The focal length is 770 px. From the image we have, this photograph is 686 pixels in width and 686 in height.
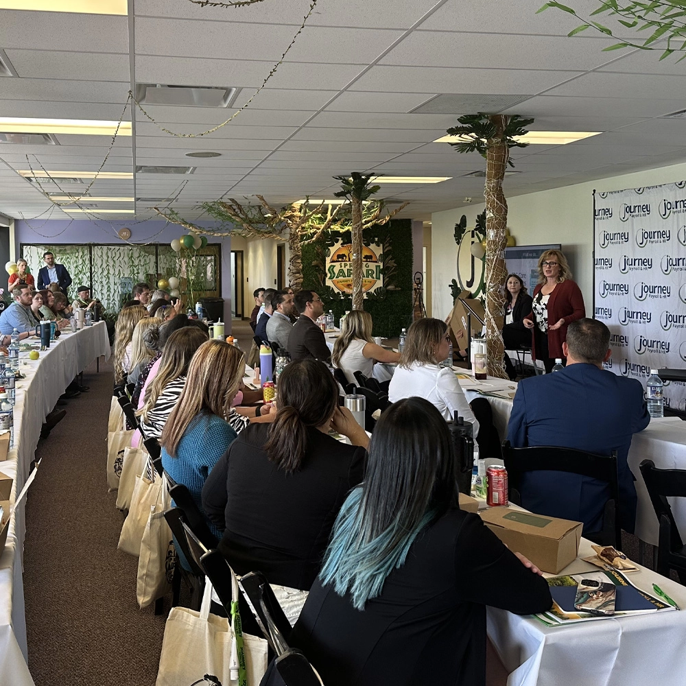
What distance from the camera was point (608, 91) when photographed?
5.14 m

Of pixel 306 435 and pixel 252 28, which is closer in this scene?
pixel 306 435

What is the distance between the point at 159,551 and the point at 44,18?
248cm

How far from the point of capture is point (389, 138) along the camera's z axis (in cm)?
689

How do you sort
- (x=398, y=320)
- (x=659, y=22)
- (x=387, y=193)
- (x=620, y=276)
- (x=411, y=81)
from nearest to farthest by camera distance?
(x=659, y=22)
(x=411, y=81)
(x=620, y=276)
(x=387, y=193)
(x=398, y=320)

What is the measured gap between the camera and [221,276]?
19047mm

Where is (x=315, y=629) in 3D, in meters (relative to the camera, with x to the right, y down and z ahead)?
(-0.06, 0.65, 1.74)

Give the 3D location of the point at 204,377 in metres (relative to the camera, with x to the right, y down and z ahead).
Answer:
(-0.57, 0.14, 3.15)

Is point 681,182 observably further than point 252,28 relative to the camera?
Yes

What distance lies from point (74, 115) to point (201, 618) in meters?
4.69

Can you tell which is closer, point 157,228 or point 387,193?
point 387,193

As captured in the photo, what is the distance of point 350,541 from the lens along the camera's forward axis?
176cm

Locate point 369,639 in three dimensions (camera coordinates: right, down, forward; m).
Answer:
(0.06, 0.65, 1.67)

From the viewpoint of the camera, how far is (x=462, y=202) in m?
13.5

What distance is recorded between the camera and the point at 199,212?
50.6ft

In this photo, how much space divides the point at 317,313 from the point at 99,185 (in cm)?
490

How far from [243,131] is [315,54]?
237cm

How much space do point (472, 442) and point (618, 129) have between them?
4540 mm

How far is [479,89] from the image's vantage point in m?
5.00

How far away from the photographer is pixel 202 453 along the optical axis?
306 cm

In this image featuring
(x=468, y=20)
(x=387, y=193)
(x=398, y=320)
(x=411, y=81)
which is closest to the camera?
(x=468, y=20)

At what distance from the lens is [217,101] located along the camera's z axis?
5285mm

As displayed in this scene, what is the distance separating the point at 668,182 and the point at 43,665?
8.23 metres
